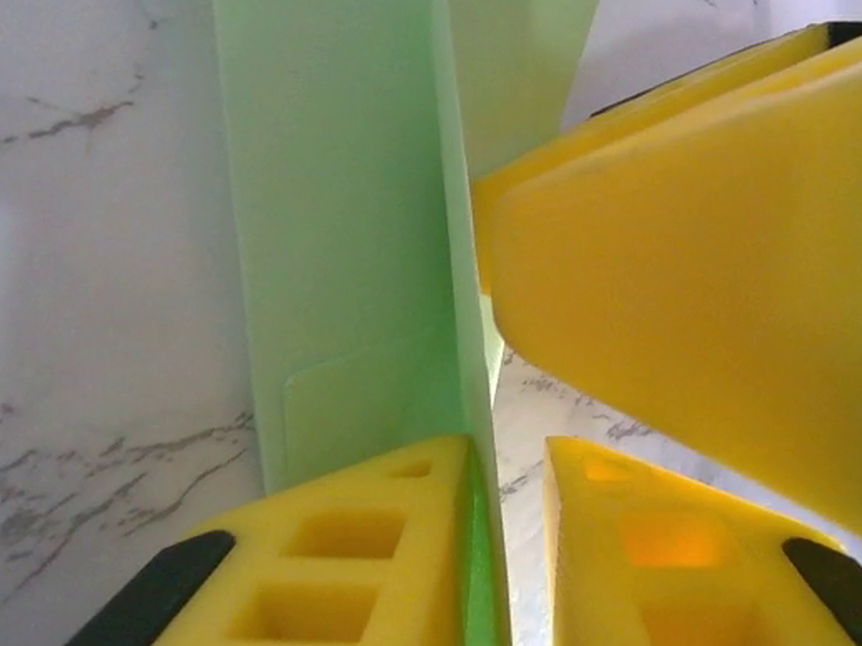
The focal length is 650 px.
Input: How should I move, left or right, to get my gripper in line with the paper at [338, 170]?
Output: left
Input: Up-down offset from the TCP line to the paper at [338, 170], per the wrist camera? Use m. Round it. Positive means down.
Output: -0.04
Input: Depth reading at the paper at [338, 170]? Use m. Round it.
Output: 0.09
